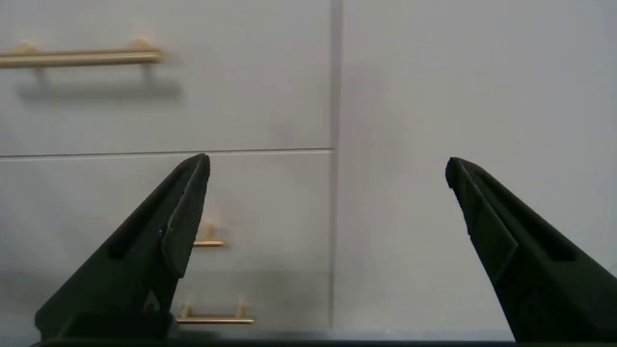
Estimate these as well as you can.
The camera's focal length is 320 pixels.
nearer the camera, the surface at <285, 93> or the surface at <41, 237>: the surface at <285, 93>
the surface at <503, 70> camera depth: 10.6 in
camera-nearest of the surface at <493, 23> and the surface at <473, 131>: the surface at <493, 23>
